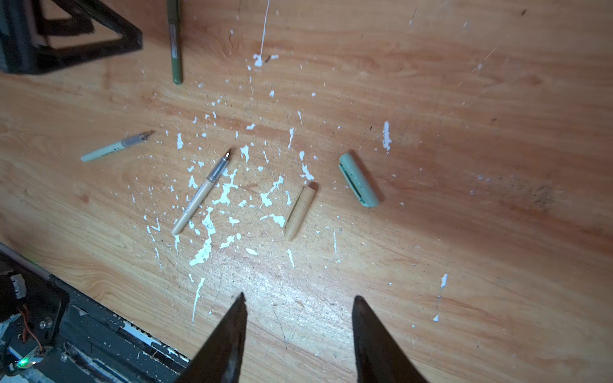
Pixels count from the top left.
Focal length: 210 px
Do the fingers need to come up or go down in the wrist cam's view to aim at the dark green pen? Up.
The gripper needs to line up with the dark green pen; what side-to-side move does that take? [mm] 157 millimetres left.
How far is the dark green pen in front of your fingers, counting only the direction they point? [mm] 255 millimetres.
Is the pale green pen cap left or right of the robot hand? Right.
Along the gripper's forward direction, how far do the fingertips have left to the pale green pen cap? [mm] 128 millimetres.
